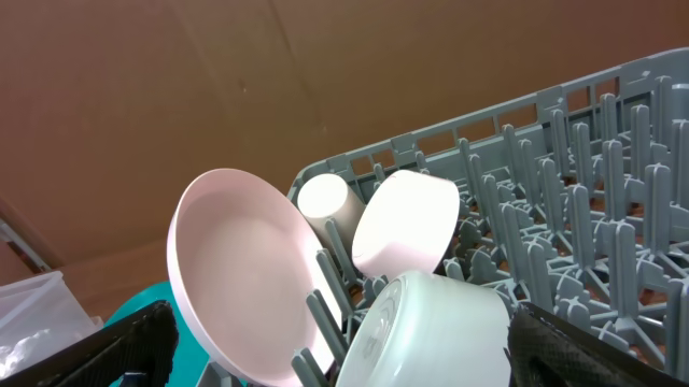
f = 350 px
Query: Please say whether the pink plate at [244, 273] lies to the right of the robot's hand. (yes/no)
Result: No
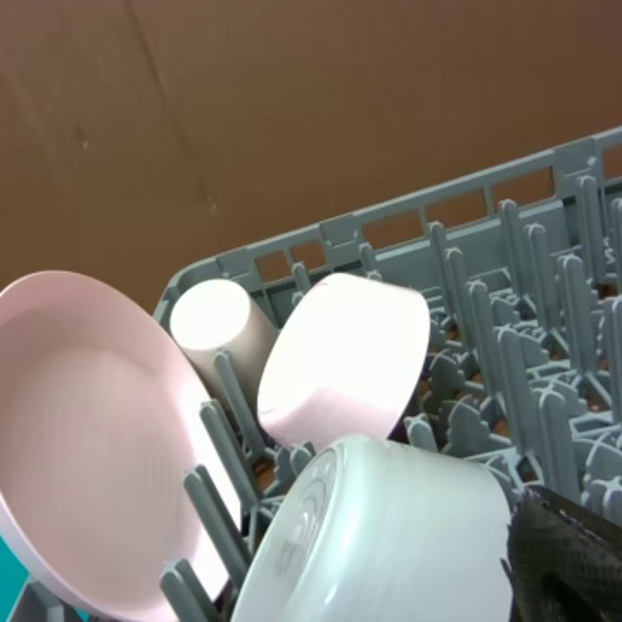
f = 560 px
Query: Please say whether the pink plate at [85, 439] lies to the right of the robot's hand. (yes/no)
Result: No
